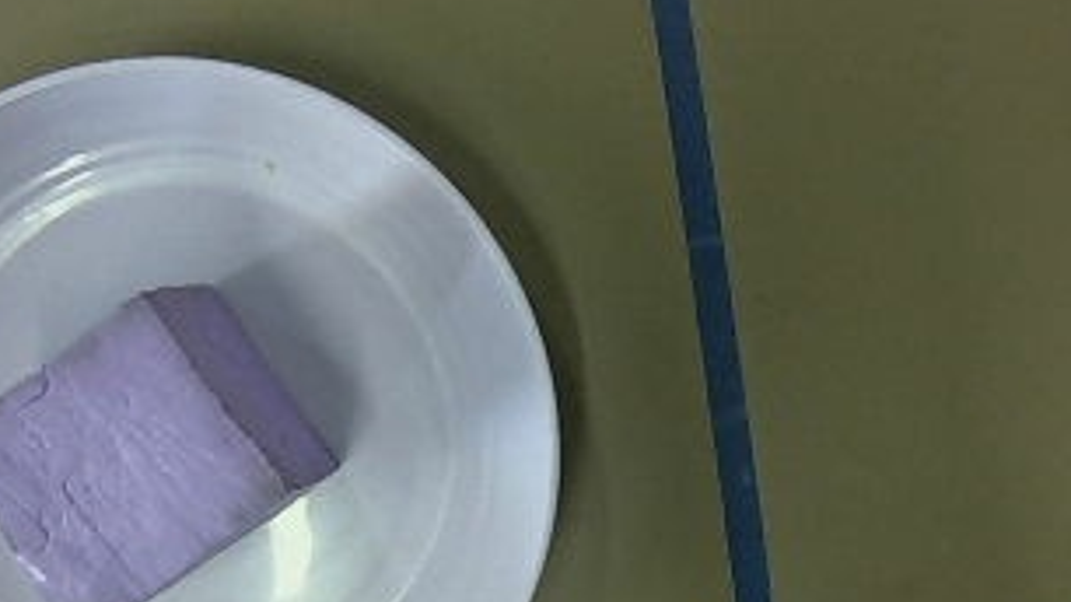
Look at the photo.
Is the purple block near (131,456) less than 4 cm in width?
no
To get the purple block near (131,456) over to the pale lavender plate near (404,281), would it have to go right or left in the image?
right
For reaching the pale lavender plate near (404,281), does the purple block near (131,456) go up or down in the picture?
up
